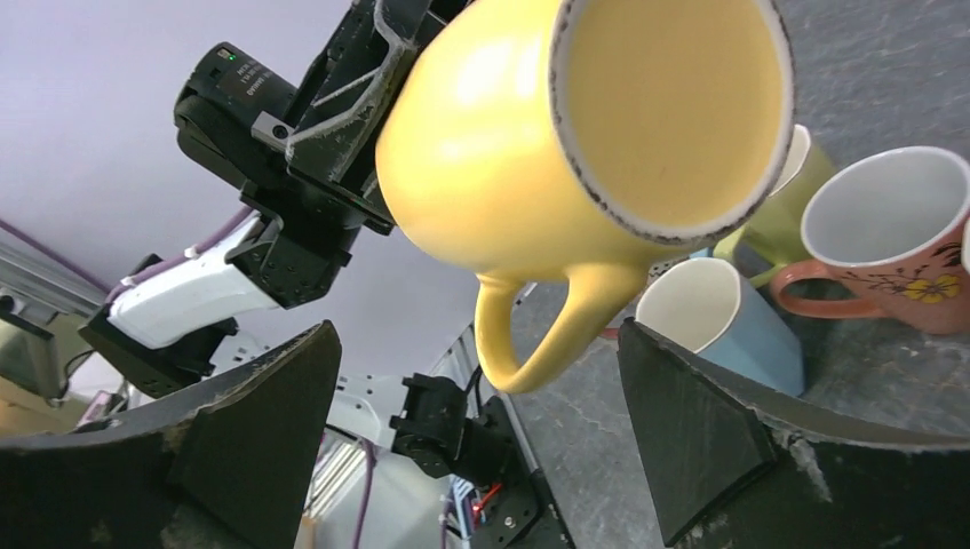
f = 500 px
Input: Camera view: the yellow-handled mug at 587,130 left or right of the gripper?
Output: Right.
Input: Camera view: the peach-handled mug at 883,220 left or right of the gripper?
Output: Right.
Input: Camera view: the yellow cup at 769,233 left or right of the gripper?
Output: Right.
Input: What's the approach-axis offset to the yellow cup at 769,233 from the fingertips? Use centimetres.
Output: 16.5 cm.
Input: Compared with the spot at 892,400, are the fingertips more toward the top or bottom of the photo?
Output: Top.
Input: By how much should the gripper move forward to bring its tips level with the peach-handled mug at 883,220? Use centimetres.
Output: 13.5 cm.
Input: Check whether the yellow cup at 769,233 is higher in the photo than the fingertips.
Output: Yes.
